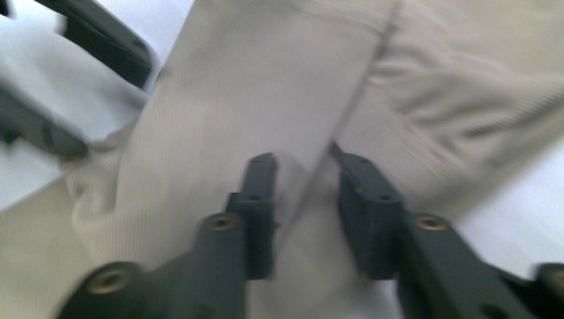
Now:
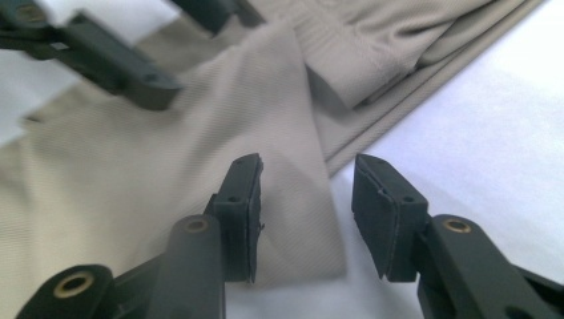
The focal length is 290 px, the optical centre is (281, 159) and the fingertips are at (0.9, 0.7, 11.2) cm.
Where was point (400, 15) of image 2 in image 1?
[464, 110]
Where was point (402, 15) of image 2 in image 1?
[466, 110]
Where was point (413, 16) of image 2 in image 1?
[479, 112]
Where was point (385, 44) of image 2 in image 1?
[446, 149]
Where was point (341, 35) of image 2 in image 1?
[391, 126]
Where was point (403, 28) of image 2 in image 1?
[468, 129]
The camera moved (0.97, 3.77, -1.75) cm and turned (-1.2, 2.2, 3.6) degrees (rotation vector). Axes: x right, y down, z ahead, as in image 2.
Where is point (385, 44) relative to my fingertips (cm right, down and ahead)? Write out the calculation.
In image 1: (446, 149)
Lens distortion: small
Corrected for the turn = (446, 149) rotated by (1.2, -2.2, -3.6) degrees = (431, 133)
Disparity in y = 133 - 44 = 89 px
Pixels from centre = 133 - 159 = -26 px
Depth = (focal length * move down - pixels from centre * move ahead) / disparity = (290 * 3.77 - (-26) * (-1.75)) / 89 = (1093.3 - 45.5) / 89 = 1047.8 / 89 = 11.8 cm
Right of the camera = (x - centre x) * depth / focal length = (385 - 281) * 11.8 / 290 = 4.2 cm
Down from the camera = (y - centre y) * depth / focal length = (44 - 159) * 11.8 / 290 = -4.7 cm
From the fingertips = (right, down, depth) - fingertips = (4.2, -4.7, 11.8) - (0.9, 0.7, 11.2) = (3.3, -5.4, 0.6) cm
Is that point where the fingertips would close? no
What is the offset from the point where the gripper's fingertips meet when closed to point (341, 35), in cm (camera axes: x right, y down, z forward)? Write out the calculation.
In image 1: (391, 126)
Lens distortion: small
Corrected for the turn = (391, 126) rotated by (1.2, -2.2, -3.6) degrees = (376, 114)
Disparity in y = 114 - 35 = 79 px
Pixels from centre = 114 - 159 = -45 px
Depth = (focal length * move down - pixels from centre * move ahead) / disparity = (290 * 3.77 - (-45) * (-1.75)) / 79 = (1093.3 - 78.75) / 79 = 1014.55 / 79 = 12.8 cm
Right of the camera = (x - centre x) * depth / focal length = (341 - 281) * 12.8 / 290 = 2.6 cm
Down from the camera = (y - centre y) * depth / focal length = (35 - 159) * 12.8 / 290 = -5.5 cm
From the fingertips = (right, down, depth) - fingertips = (2.6, -5.5, 12.8) - (0.9, 0.7, 11.2) = (1.7, -6.2, 1.6) cm
Is that point where the fingertips would close? no
